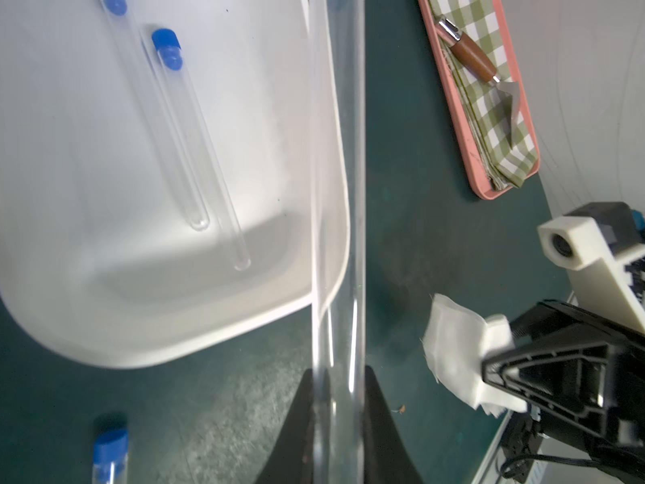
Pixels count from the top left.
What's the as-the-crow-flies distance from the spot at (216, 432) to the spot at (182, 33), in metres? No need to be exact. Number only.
0.27
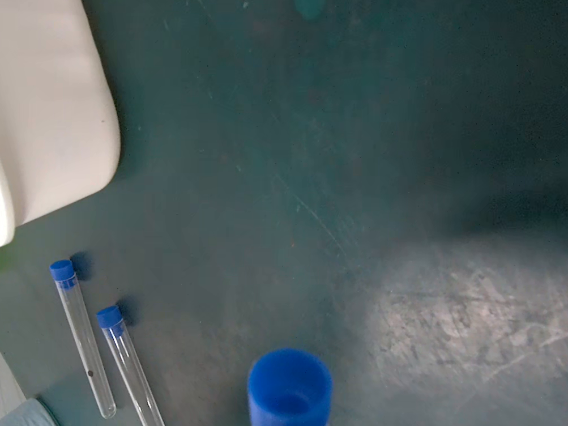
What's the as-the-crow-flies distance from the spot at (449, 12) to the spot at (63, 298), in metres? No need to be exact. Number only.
0.32
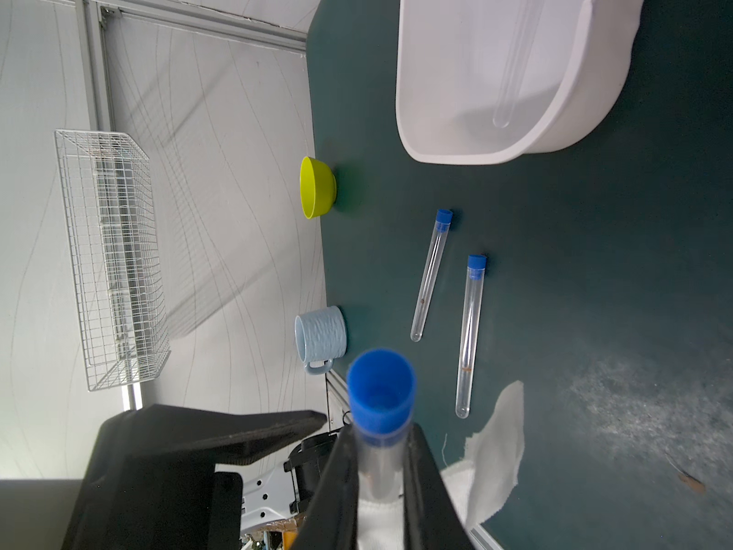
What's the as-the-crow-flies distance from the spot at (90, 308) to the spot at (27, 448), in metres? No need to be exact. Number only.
0.24
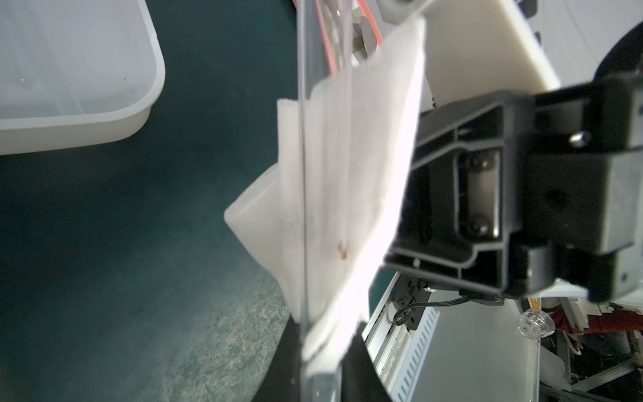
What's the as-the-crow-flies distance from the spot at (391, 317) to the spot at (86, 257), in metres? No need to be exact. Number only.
0.36
